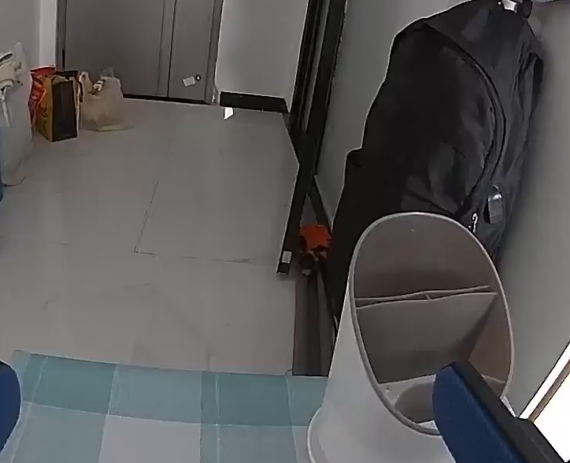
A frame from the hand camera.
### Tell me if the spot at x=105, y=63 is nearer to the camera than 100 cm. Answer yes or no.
no

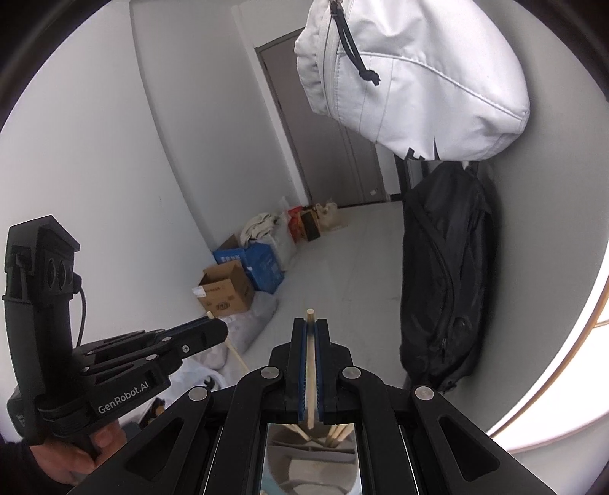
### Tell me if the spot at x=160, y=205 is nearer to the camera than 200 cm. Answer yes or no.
yes

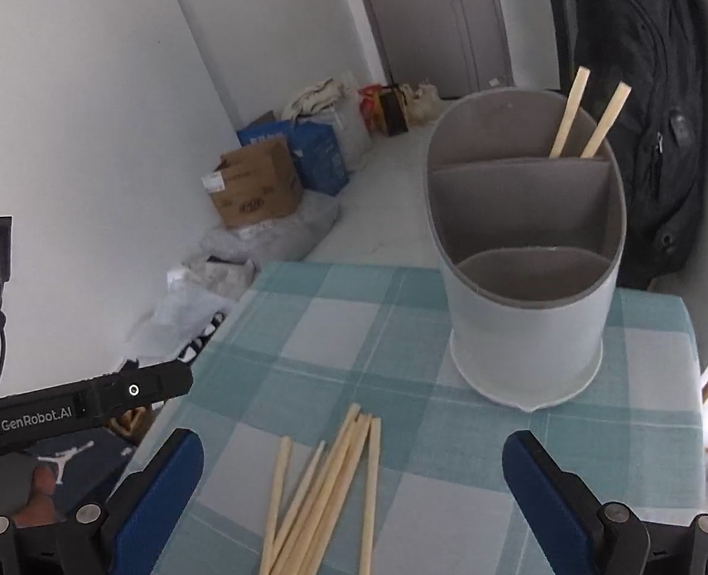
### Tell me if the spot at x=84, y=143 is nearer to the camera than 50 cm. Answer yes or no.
no

